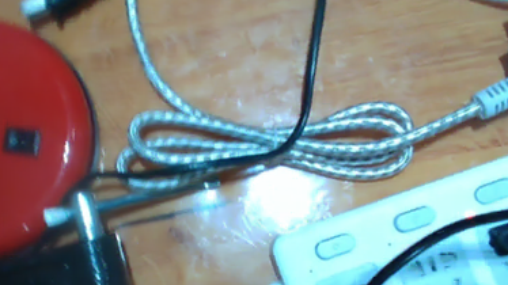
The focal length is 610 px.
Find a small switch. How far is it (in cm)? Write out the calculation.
Position in the image: (419, 217)
Endpoints: (396, 225), (435, 212)
Apparent size = √((435 − 396)² + (225 − 212)²) = 41 px
Actual size ≈ 2.0 cm
Distance from the camera = focal length × actual size / apparent size = 610 × 2.0 / 41 = 29.8 cm
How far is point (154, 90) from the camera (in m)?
0.367
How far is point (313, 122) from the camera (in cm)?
35.4
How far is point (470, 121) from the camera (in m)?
0.346
